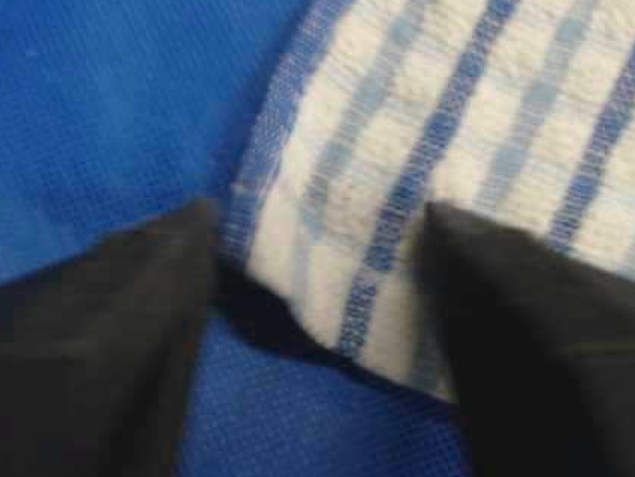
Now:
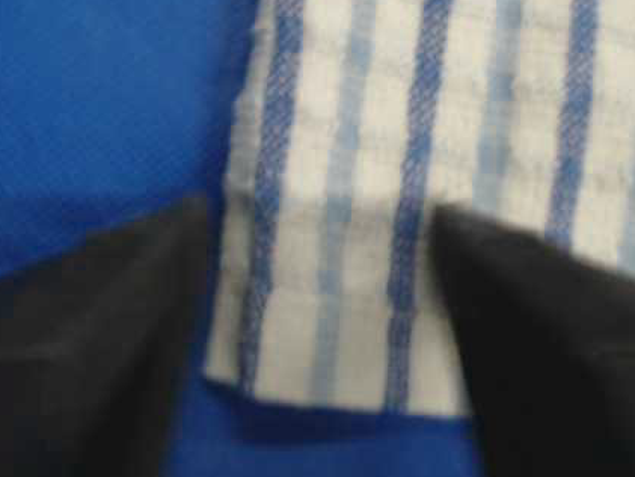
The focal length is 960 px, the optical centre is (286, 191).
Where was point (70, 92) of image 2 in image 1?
out of view
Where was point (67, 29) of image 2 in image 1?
out of view
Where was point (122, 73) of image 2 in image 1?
out of view
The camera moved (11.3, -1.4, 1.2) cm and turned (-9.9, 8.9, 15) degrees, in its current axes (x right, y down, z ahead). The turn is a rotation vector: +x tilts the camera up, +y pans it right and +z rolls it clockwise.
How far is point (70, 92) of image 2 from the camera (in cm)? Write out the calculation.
In image 1: out of view, so can't triangulate
Depth ≈ 16.8 cm
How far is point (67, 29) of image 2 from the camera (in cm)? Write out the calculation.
In image 1: out of view, so can't triangulate
Depth ≈ 16.8 cm
